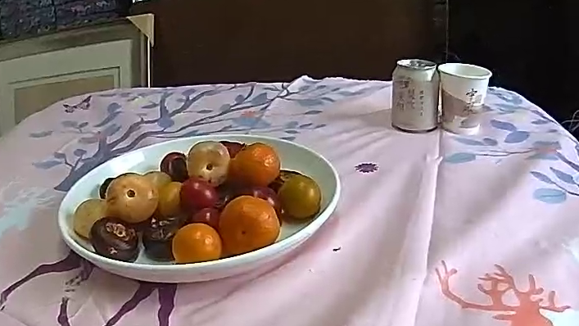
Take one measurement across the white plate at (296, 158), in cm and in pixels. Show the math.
Real span ≈ 24.7 cm
Edge pixels: (59, 226), (339, 191)
Apparent span = √((339 - 59)² + (226 - 191)²) = 282 px
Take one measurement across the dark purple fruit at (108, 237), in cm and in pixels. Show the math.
Real span ≈ 4.1 cm
Edge pixels: (90, 233), (139, 245)
Apparent span = √((139 - 90)² + (245 - 233)²) = 50 px
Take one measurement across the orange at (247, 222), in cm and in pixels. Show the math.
Real span ≈ 4.5 cm
Edge pixels: (219, 229), (278, 216)
Apparent span = √((278 - 219)² + (229 - 216)²) = 60 px
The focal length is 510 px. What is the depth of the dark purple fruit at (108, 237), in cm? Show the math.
Depth = focal length · real span / apparent span = 510 · 4.1 / 50 = 41.8 cm
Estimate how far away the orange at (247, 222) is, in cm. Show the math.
Depth = focal length · real span / apparent span = 510 · 4.5 / 60 = 38.2 cm
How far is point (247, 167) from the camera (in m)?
0.43
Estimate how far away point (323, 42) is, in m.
1.36
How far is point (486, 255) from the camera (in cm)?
38.6
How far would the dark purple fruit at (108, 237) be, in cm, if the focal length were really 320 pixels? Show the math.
Depth = focal length · real span / apparent span = 320 · 4.1 / 50 = 26.2 cm
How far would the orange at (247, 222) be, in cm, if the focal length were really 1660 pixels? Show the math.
Depth = focal length · real span / apparent span = 1660 · 4.5 / 60 = 124.5 cm
